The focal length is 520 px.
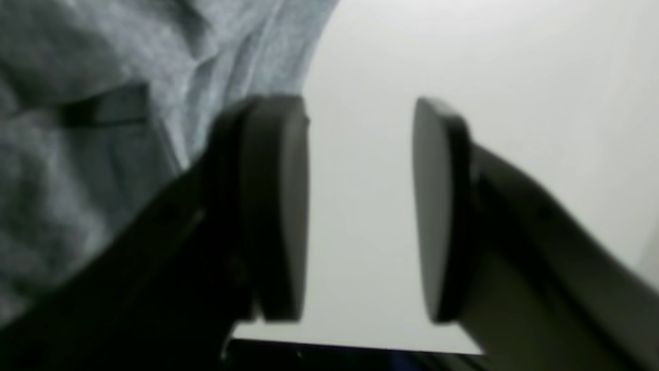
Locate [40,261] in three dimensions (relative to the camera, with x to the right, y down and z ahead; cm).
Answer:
(-9.8, 2.6, 18.4)

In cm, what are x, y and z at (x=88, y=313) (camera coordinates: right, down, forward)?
(-2.9, 1.5, 6.5)

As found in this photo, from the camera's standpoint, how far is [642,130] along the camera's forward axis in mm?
368

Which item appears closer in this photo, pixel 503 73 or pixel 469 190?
pixel 469 190

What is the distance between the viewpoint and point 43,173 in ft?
0.574

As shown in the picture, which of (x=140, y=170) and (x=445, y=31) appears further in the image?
(x=445, y=31)

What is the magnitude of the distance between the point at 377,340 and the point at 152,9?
203 mm

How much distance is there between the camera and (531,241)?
2.84 inches

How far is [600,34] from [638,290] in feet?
1.000

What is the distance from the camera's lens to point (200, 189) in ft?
0.289

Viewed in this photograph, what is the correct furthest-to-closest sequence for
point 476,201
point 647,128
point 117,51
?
point 647,128, point 117,51, point 476,201

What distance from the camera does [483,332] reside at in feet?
0.300

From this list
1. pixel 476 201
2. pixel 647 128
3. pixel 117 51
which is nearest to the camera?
pixel 476 201

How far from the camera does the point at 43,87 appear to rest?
0.153m

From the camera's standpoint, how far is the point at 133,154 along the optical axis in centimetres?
18.0

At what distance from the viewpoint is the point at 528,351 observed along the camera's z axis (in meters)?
0.074

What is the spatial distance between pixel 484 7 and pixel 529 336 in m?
0.225

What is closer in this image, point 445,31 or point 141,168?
point 141,168

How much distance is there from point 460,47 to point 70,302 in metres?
0.233

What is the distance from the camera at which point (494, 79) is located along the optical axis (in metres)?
0.278

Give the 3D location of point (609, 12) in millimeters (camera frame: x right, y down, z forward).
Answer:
(176, -108, 314)

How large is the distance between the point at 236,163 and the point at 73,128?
0.110 metres

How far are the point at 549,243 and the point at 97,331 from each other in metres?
0.059
